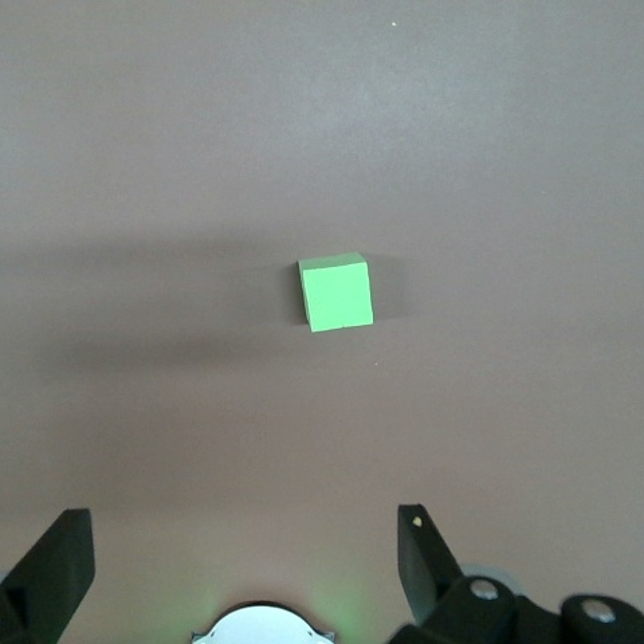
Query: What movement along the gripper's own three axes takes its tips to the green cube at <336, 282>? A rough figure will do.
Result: 6 centimeters right, 6 centimeters up and 32 centimeters forward to get there.
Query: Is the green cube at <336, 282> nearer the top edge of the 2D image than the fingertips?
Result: Yes.
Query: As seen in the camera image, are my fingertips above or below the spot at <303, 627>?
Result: In the camera image, the fingertips are above the spot at <303, 627>.
